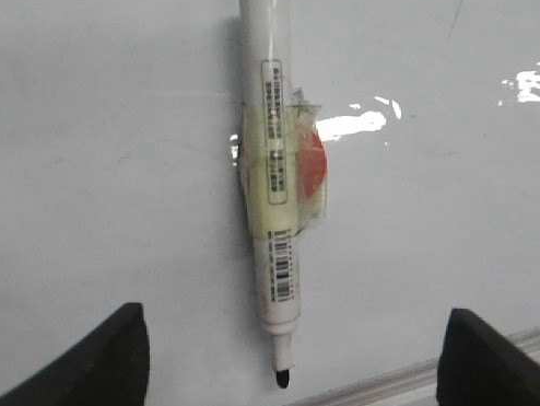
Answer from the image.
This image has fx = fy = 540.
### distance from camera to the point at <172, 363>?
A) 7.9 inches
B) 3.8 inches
A) 7.9 inches

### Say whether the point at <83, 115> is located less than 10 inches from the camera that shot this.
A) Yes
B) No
A) Yes

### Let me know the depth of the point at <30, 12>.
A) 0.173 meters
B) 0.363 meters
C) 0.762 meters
A) 0.173 meters

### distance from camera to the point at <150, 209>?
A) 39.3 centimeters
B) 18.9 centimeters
B) 18.9 centimeters

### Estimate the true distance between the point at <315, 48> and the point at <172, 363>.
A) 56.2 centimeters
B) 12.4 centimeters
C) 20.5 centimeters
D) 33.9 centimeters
B) 12.4 centimeters

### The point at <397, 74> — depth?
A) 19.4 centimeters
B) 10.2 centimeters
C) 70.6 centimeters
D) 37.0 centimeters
A) 19.4 centimeters

